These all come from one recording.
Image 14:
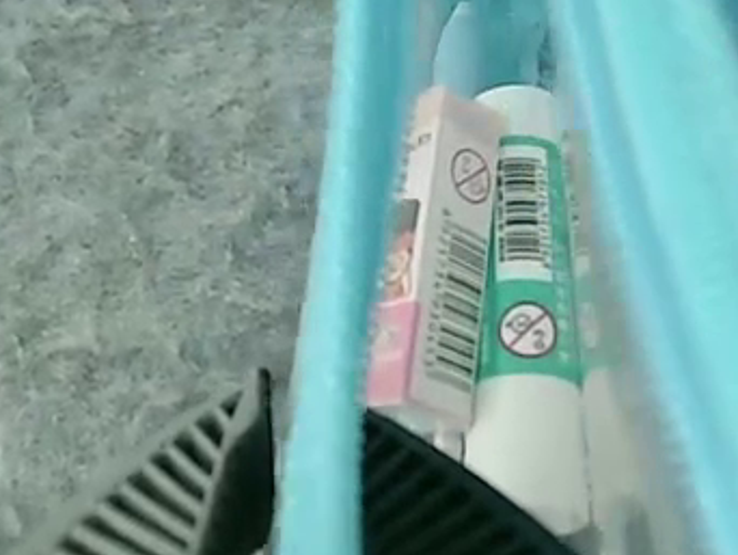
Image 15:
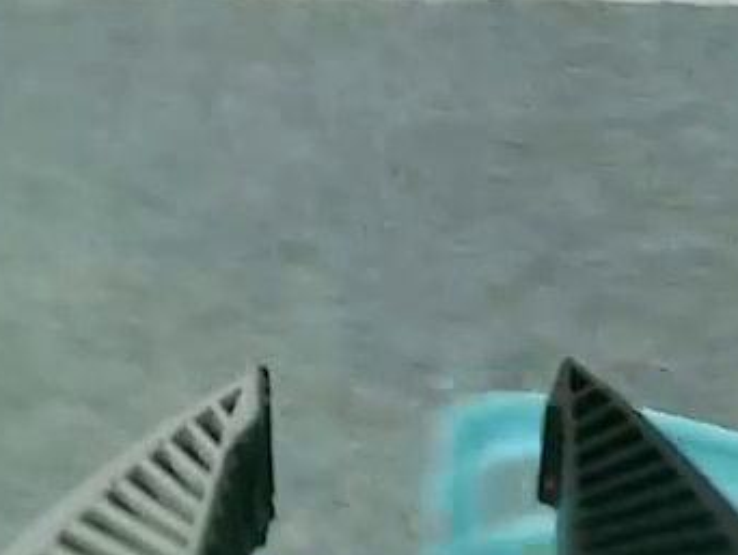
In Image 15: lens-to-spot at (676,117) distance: 36.0 cm
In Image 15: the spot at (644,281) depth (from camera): 31.8 cm
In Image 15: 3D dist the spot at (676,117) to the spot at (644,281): 7.7 cm
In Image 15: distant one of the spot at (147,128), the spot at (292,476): The spot at (147,128)
